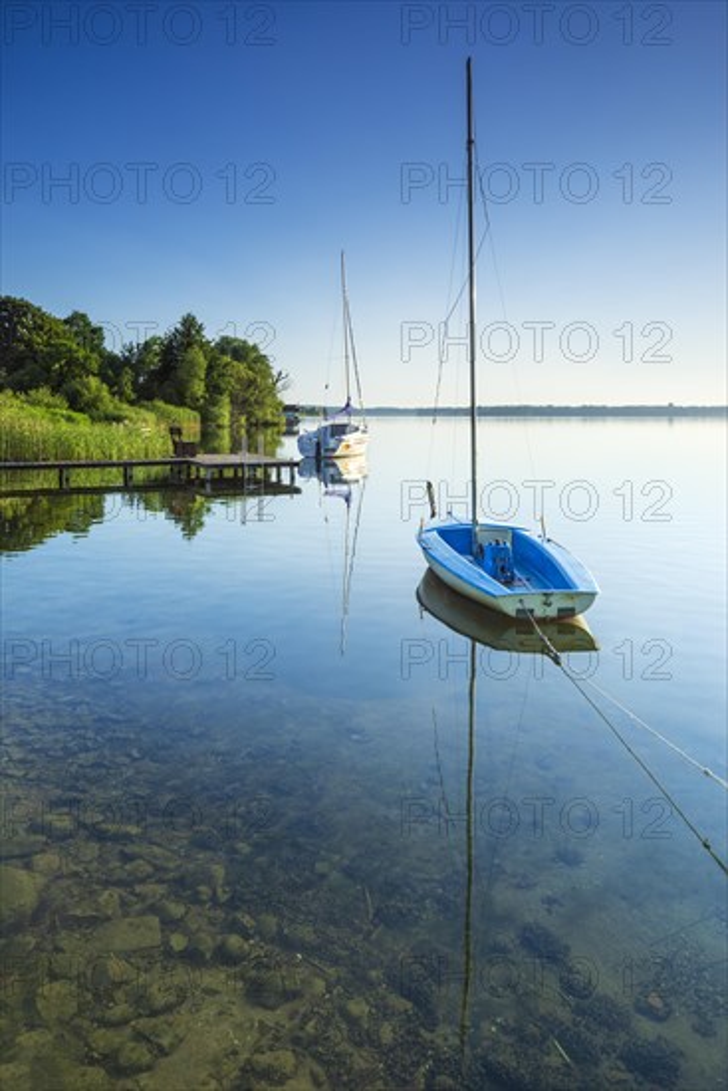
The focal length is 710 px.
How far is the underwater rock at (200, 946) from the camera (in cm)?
526.6
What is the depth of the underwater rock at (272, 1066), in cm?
429.3
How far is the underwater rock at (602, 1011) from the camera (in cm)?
476.6
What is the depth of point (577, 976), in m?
5.031
